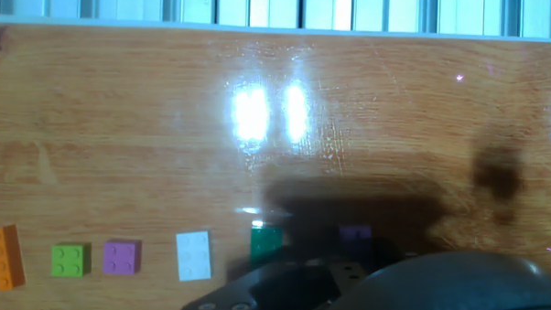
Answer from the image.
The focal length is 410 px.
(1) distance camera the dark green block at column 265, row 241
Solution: 21.6 centimeters
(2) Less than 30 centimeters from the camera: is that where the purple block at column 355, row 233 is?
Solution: Yes
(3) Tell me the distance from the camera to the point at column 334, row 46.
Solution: 22.1 centimeters
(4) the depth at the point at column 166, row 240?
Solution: 22.5 centimeters
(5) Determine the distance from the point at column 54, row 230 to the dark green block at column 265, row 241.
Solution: 11.4 centimeters
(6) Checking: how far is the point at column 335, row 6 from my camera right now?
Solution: 22.3 centimeters
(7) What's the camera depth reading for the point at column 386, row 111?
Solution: 22.1 centimeters
